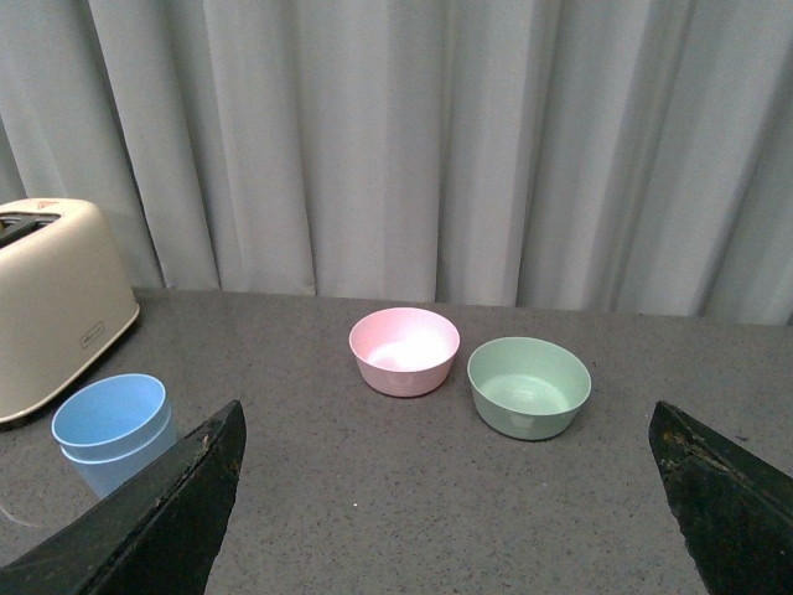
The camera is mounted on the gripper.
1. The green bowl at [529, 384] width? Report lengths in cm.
11.6
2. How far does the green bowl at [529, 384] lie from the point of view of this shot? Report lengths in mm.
533
